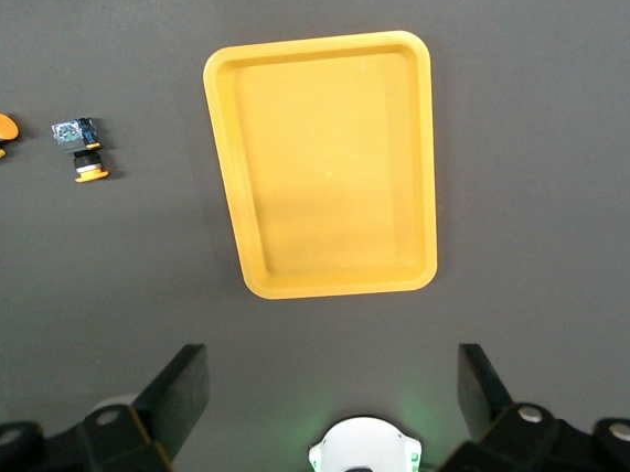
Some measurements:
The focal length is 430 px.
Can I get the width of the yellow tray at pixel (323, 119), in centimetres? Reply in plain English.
The yellow tray at pixel (323, 119) has a width of 26.3 centimetres.
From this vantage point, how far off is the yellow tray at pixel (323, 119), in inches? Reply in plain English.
The yellow tray at pixel (323, 119) appears at a camera distance of 21.1 inches.
